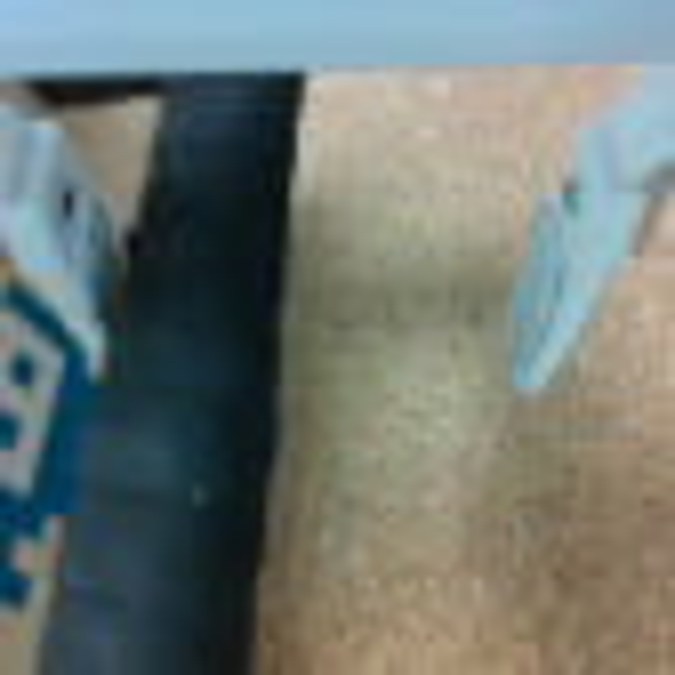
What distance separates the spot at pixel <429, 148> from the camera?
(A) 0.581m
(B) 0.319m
B
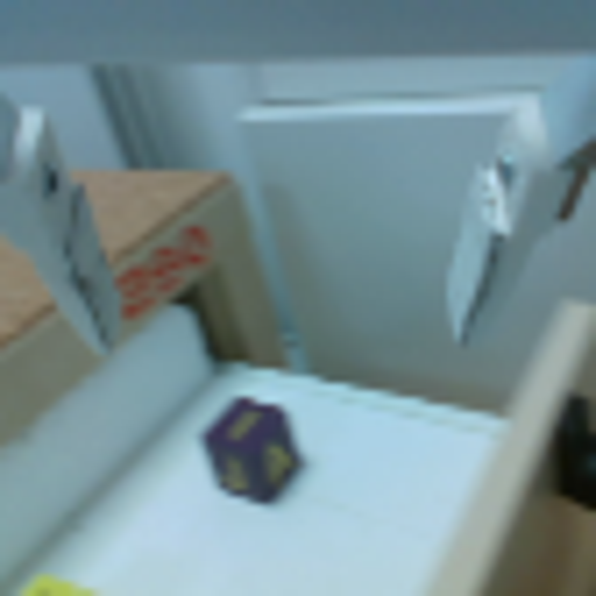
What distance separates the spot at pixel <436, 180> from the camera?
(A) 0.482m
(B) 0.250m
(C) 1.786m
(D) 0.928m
A
